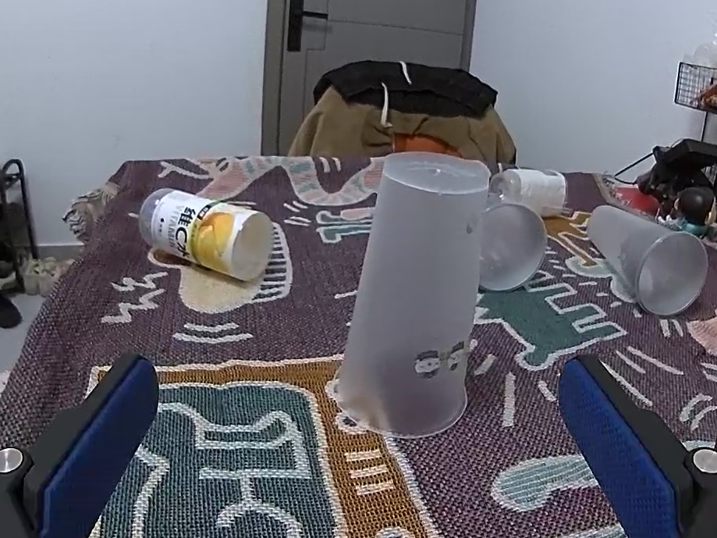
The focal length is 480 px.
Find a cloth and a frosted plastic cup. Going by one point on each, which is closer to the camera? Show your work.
Cloth: pixel (335, 126), depth ~ 125.1 cm
Frosted plastic cup: pixel (405, 362), depth ~ 25.0 cm
Comparison: 25.0 < 125.1
Closer to the camera: frosted plastic cup
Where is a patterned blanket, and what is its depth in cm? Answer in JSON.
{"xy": [257, 511], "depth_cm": 20.2}
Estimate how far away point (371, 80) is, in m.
1.294
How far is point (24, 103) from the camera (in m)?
1.574
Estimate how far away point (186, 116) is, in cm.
181.0
